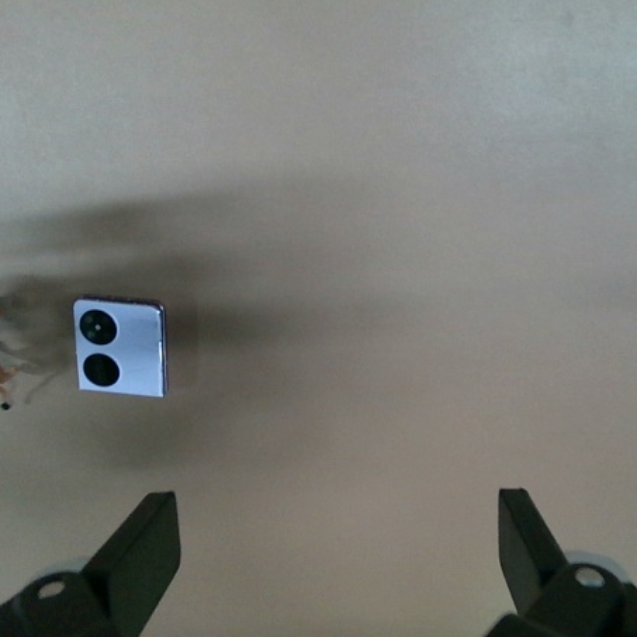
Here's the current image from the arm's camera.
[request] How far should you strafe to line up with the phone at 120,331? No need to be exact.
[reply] 8 in to the left
